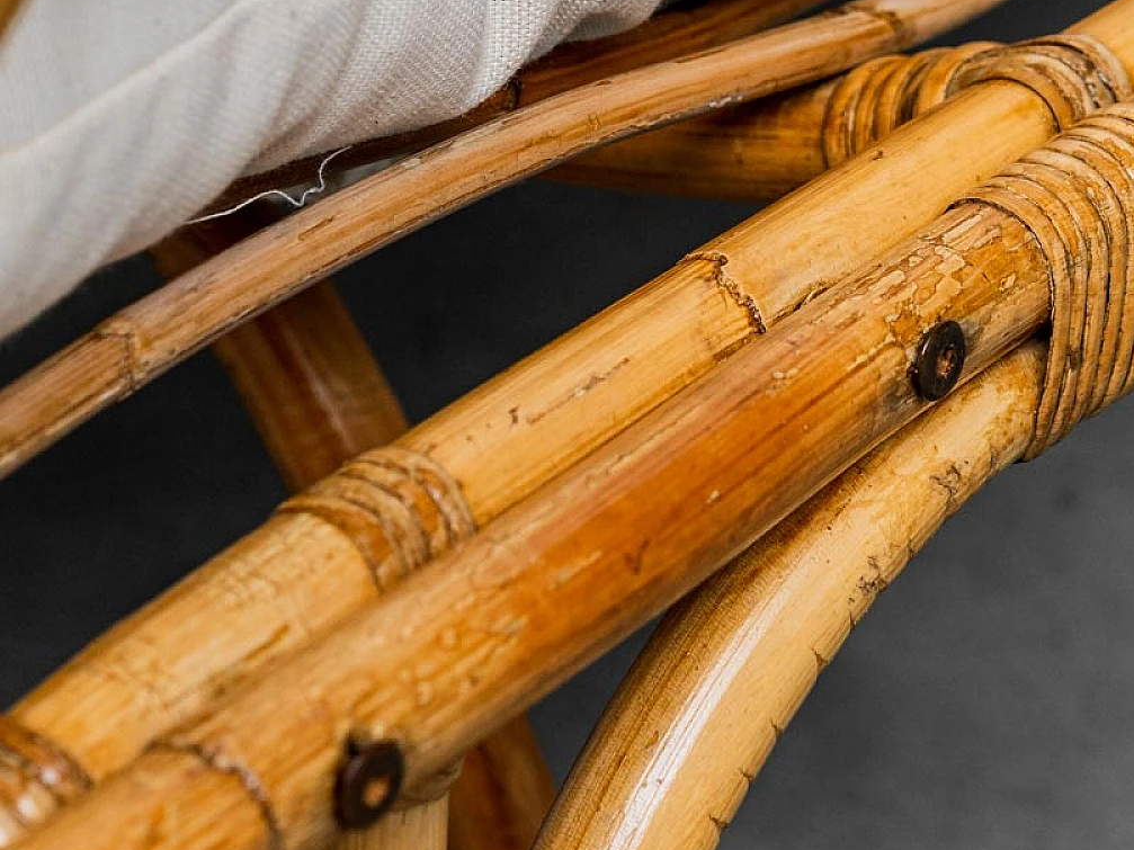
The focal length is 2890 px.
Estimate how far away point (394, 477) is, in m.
0.432
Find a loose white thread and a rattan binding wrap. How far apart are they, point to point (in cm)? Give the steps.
Loose white thread: pixel (278, 194), depth ≈ 50.3 cm
Rattan binding wrap: pixel (1106, 256), depth ≈ 48.8 cm
Gap across the image ≈ 14.3 cm
Depth gap = 50.3 − 48.8 = 1.5 cm
Total distance = √(gap across the image² + depth gap²) = √(14.3² + 1.5²) = 14.4 cm
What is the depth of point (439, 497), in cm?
43.0
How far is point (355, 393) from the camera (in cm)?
57.6
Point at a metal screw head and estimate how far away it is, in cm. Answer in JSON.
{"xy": [368, 783], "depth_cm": 38.8}
